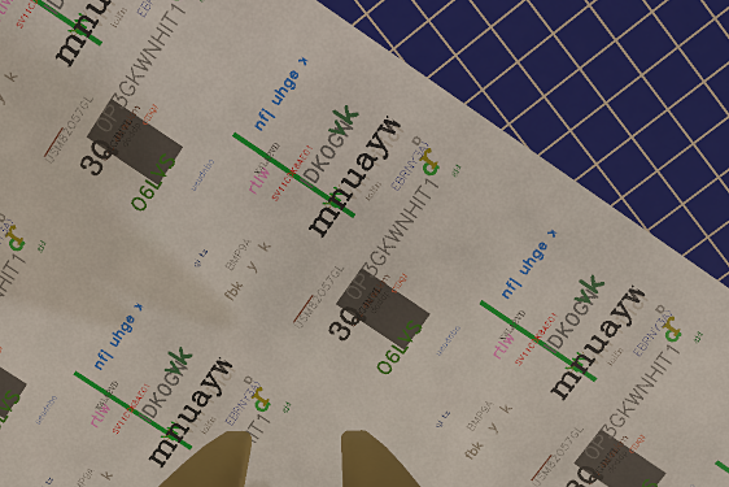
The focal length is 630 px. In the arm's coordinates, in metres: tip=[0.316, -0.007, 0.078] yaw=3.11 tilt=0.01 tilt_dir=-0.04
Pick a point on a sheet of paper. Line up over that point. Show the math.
Sheet of paper: pixel (234, 234)
Spot straight below the gripper: (302, 382)
Error right in the image: about -0.016 m
Error up in the image: about 0.039 m
Image right, in the arm's axes = (cos(yaw), sin(yaw)) = (cos(3.11), sin(3.11)) = (-1.000, 0.032)
Image up, in the arm's axes = (-sin(yaw), cos(yaw)) = (-0.032, -1.000)
Move = error right * image right + error up * image up = -0.016 * (-1.000, 0.032) + 0.039 * (-0.032, -1.000) = (0.015, -0.040) m
Target = tip + move = (0.316, -0.007) + (0.015, -0.040) = (0.331, -0.047) m
Distance to move = sqrt(0.015^2 + (-0.040)^2) = 0.043 m
Lined up before the move (within 0.02 m)? 0.043 >= 0.02, so no
